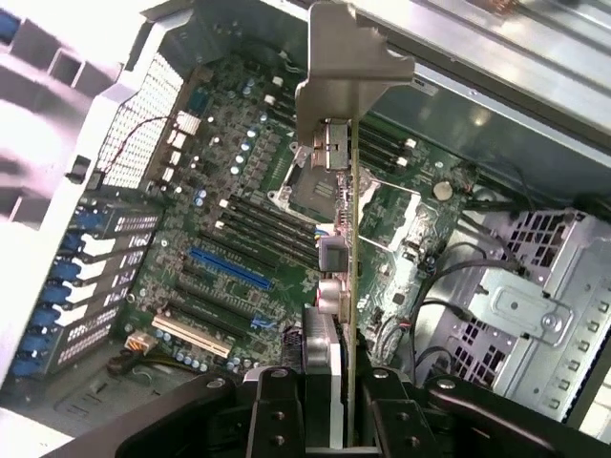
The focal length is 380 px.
Estimate the distance from the camera to the point at 482,290.
a. 320 millimeters
b. 152 millimeters
c. 105 millimeters
d. 221 millimeters
Answer:
a. 320 millimeters
How far is the point at 14,45 from me, looking through this camera?
a. 635 millimeters
b. 364 millimeters
Answer:
b. 364 millimeters
Guess how far the point at 156,229 is from the lens.
a. 394 millimeters
b. 39 millimeters
c. 182 millimeters
d. 84 millimeters
Answer:
a. 394 millimeters
What distance is the point at 55,123 from the camera at?
a. 1162 millimeters
b. 685 millimeters
c. 403 millimeters
d. 1971 millimeters
Answer:
c. 403 millimeters
Depth reading at the point at 440,285?
a. 803 millimeters
b. 292 millimeters
c. 573 millimeters
d. 409 millimeters
Answer:
d. 409 millimeters
What distance is there between the point at 590,199 and the point at 14,45?
a. 998 millimeters
b. 1772 millimeters
c. 562 millimeters
d. 316 millimeters
Answer:
c. 562 millimeters
Between the point at 55,123 and the point at 482,290, what's the distance?
a. 133 millimeters
b. 248 millimeters
c. 462 millimeters
d. 860 millimeters
Answer:
c. 462 millimeters
checking depth order, the point at 590,199 or the point at 382,426 nearer the camera?
a. the point at 382,426
b. the point at 590,199
Answer:
a. the point at 382,426
